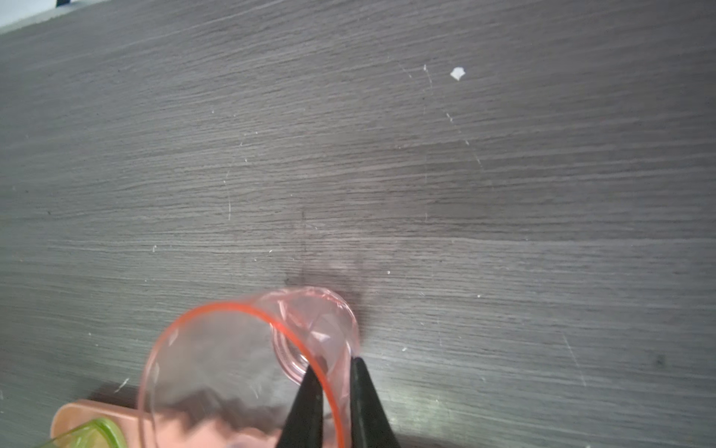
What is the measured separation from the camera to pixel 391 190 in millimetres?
163

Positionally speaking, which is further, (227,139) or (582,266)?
(227,139)

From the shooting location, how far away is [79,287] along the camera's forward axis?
0.240m

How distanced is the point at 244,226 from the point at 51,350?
0.254 m

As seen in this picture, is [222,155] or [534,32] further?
[222,155]

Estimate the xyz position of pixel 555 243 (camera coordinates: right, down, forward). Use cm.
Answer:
(11.8, 0.9, 13.9)

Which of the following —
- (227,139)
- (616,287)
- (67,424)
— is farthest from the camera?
(67,424)

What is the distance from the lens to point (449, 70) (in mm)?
154

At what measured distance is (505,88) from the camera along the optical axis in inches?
5.74

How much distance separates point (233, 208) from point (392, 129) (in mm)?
130

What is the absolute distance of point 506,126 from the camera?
14.5 cm

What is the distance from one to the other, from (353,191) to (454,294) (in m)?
0.088

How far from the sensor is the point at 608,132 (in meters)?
0.133

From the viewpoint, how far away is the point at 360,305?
0.549ft

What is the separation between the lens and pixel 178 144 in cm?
21.0

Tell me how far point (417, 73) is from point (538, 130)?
0.253ft

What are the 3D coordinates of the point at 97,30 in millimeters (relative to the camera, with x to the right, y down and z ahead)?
(-234, -176, 238)
